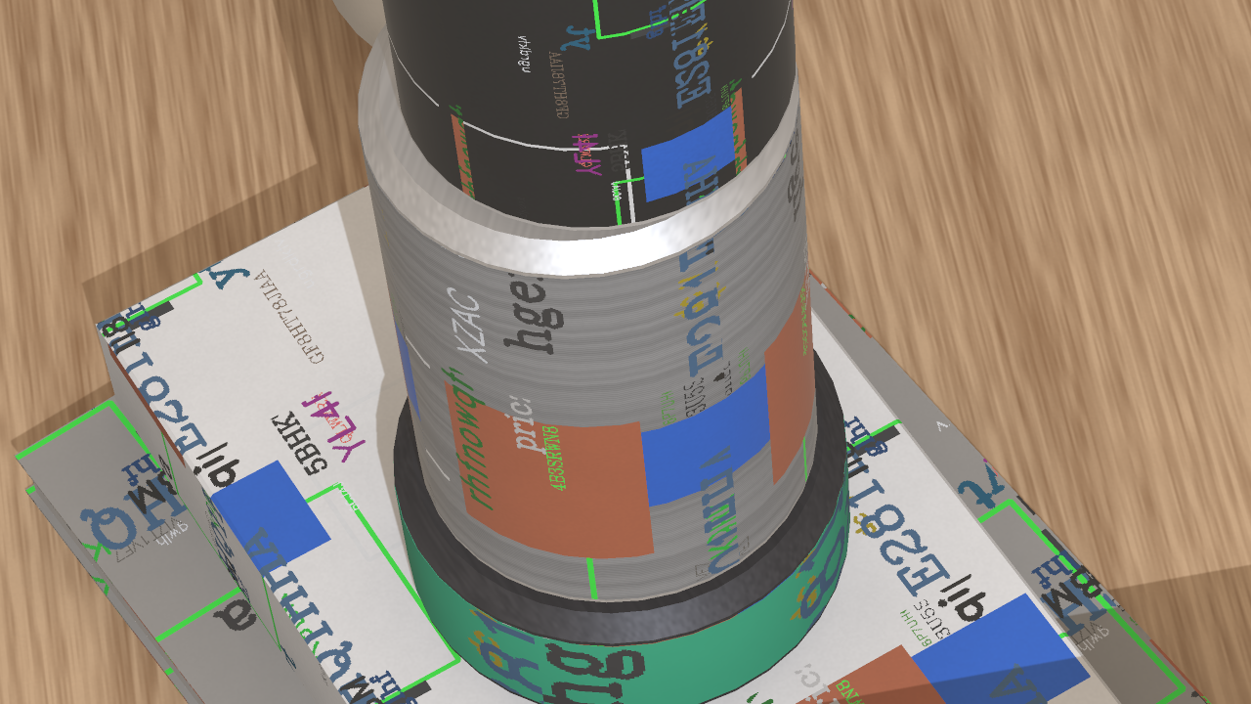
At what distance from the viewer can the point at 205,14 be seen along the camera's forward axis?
1.022 m

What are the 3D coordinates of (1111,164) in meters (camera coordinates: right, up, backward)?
(0.104, 0.040, -0.982)

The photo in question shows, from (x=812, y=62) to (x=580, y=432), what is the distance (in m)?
0.236

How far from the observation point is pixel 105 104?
3.311 ft

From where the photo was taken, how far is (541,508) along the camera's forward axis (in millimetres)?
809

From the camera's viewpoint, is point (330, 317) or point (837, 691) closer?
point (837, 691)

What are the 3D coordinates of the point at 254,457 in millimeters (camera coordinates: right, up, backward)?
(-73, -21, -902)

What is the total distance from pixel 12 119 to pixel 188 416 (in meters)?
0.128

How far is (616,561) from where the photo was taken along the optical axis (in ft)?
2.691

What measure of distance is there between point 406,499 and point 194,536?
0.086 meters

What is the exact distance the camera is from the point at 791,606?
33.52 inches

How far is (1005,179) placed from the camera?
0.982 m

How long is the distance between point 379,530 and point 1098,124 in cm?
19.7

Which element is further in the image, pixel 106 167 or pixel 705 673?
pixel 106 167

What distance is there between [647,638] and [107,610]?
5.81 inches

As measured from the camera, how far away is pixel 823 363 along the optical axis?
906 mm

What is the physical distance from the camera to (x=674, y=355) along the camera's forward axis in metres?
0.772

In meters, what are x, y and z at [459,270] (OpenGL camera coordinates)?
(-0.027, 0.013, -0.756)

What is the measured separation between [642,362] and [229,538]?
157 mm

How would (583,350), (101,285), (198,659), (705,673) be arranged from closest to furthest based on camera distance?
(583,350) < (705,673) < (198,659) < (101,285)

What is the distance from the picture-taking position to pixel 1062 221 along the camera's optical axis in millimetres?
975

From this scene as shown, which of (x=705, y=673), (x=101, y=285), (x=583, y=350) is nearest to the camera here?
(x=583, y=350)
